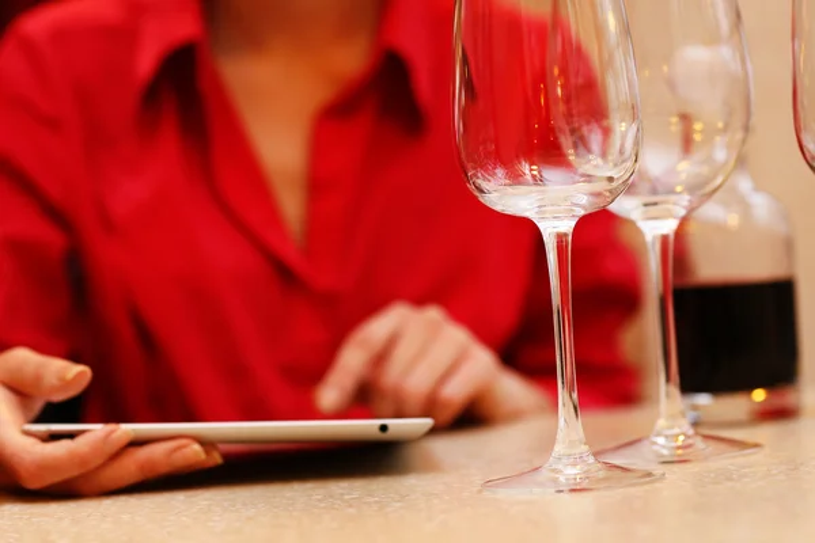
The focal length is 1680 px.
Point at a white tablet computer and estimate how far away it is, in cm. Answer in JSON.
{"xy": [260, 431], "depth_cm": 69.7}
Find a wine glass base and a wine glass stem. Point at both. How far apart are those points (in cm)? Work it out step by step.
Wine glass base: pixel (571, 479), depth ≈ 66.7 cm
Wine glass stem: pixel (564, 345), depth ≈ 67.8 cm
Gap across the image ≈ 5.3 cm
Depth gap = 67.8 − 66.7 = 1.1 cm
Total distance = √(gap across the image² + depth gap²) = √(5.3² + 1.1²) = 5.4 cm
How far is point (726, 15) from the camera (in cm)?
76.0
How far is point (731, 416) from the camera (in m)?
0.915
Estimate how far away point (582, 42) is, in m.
0.654
